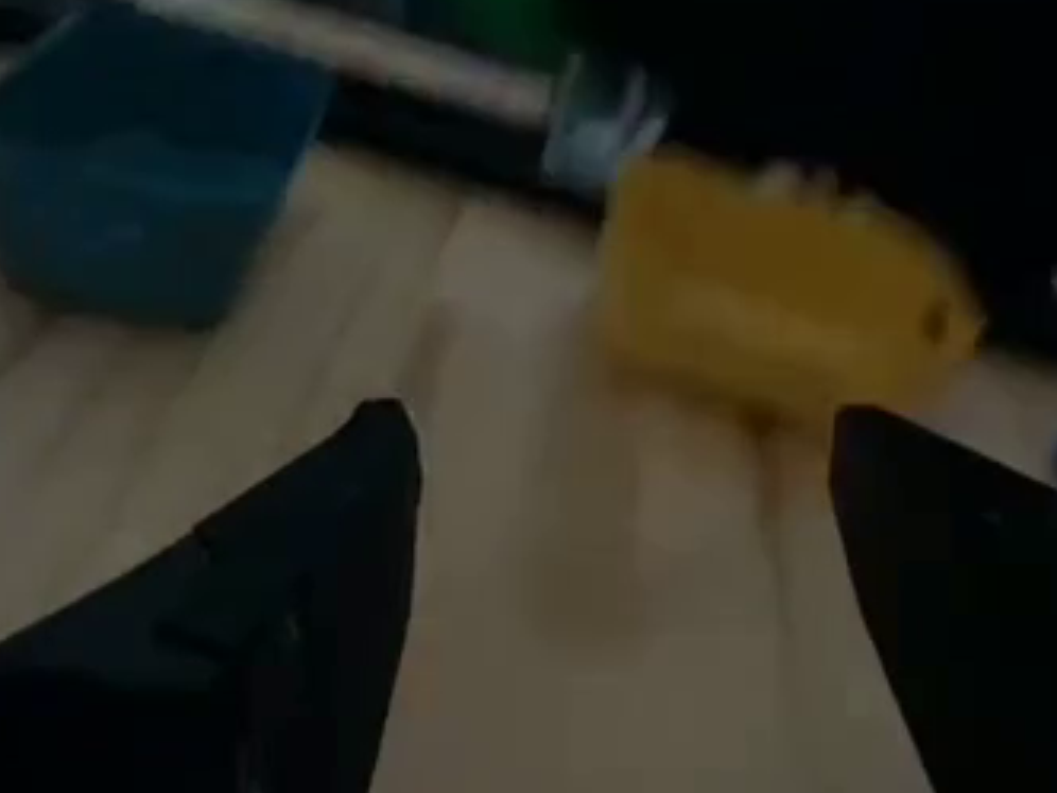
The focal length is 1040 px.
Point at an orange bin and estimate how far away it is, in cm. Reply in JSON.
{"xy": [784, 300], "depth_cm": 47.5}
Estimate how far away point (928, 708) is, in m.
0.088
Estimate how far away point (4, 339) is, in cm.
32.6
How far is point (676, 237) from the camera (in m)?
0.465
